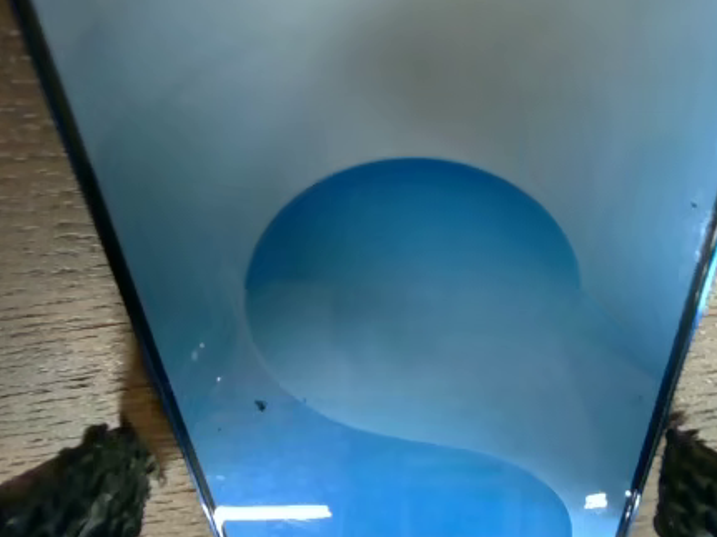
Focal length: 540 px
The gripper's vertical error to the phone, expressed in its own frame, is 5 cm up.
